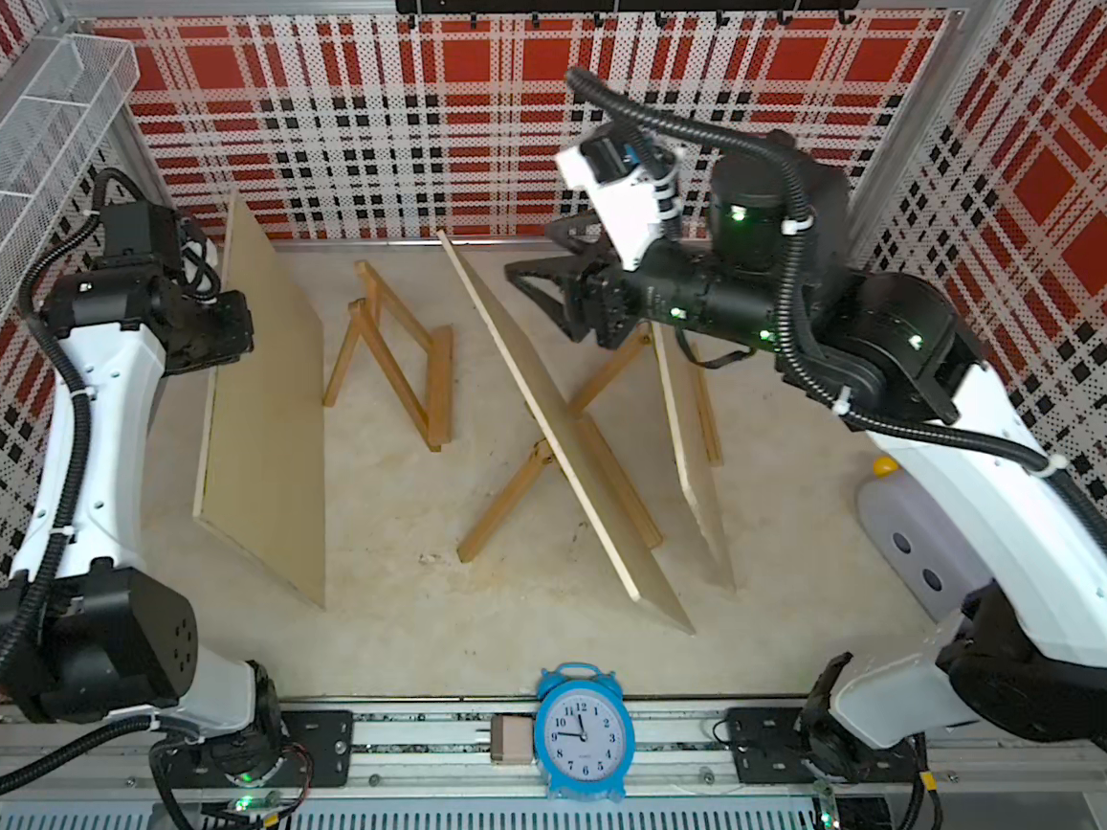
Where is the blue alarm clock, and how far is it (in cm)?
(586, 715), 75.0 cm
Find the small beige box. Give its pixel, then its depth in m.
(511, 735), 0.740 m
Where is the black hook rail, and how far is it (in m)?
(790, 2), 0.903 m
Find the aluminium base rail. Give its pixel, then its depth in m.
(362, 774), 0.740 m
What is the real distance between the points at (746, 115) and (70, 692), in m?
1.080
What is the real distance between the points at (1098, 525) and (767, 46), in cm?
79.0
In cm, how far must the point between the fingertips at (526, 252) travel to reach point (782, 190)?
22.2
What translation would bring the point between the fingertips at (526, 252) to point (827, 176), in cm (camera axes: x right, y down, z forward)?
14.9, -2.5, -18.2
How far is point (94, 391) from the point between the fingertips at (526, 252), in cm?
32.5
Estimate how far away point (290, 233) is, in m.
1.267
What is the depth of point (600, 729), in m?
0.741
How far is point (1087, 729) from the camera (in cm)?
40.6
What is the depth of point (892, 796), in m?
0.716
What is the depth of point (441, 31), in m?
0.972
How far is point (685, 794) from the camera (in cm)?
72.8
